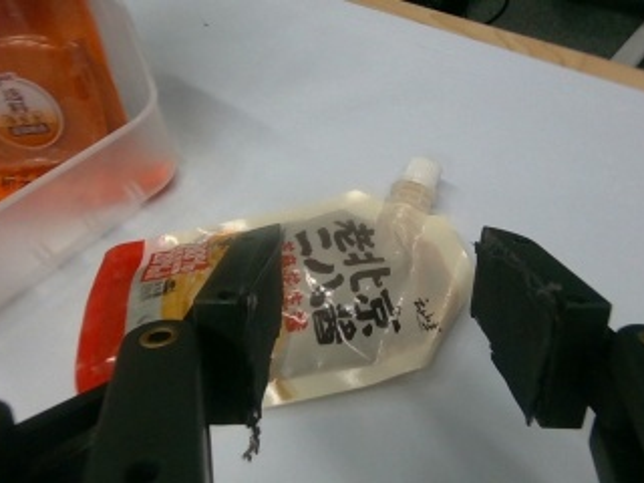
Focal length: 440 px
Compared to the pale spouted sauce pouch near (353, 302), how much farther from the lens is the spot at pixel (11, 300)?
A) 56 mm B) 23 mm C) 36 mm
C
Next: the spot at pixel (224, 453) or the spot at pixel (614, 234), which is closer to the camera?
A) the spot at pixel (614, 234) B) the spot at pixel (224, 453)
B
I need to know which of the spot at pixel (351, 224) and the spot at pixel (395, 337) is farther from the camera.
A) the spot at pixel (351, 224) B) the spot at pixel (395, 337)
A
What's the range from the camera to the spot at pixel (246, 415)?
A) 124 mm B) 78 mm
B
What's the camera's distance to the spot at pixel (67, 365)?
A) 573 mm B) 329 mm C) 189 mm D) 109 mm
C
